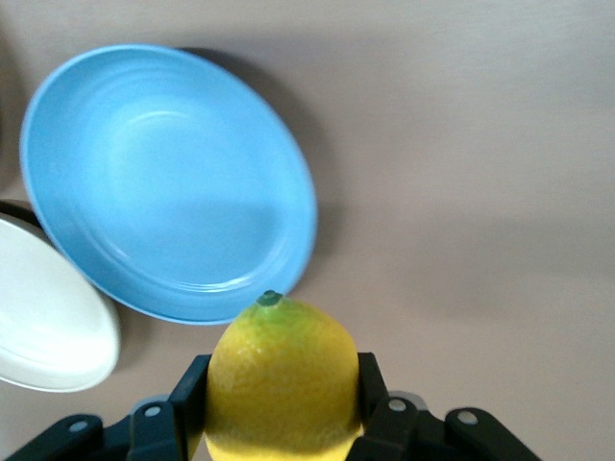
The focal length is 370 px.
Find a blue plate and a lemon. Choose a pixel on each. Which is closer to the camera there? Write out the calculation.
Blue plate: pixel (167, 180), depth ≈ 26.1 cm
Lemon: pixel (282, 399), depth ≈ 11.7 cm
Comparison: 11.7 < 26.1
Closer: lemon
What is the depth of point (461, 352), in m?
0.302
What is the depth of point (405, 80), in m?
0.216
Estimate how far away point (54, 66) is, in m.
0.245
